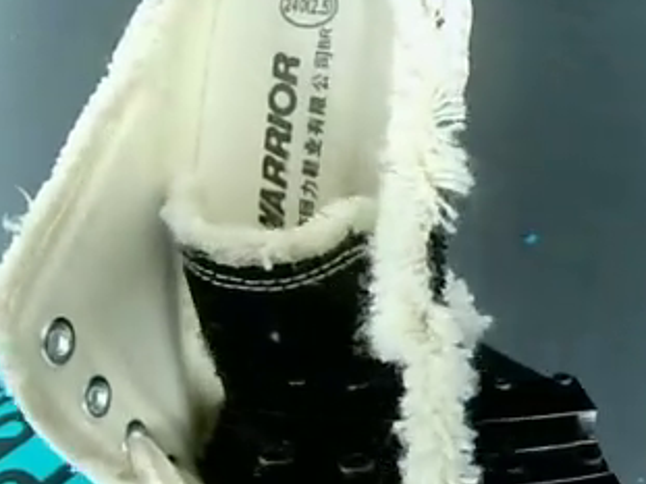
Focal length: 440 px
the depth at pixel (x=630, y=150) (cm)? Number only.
10.0
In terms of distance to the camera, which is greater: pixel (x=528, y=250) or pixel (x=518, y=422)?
pixel (x=528, y=250)
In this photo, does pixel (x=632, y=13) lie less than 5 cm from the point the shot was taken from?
no
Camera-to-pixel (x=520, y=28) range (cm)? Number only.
10.3
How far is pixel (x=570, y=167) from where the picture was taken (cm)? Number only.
10.8
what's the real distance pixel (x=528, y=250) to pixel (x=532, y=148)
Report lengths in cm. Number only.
3.0
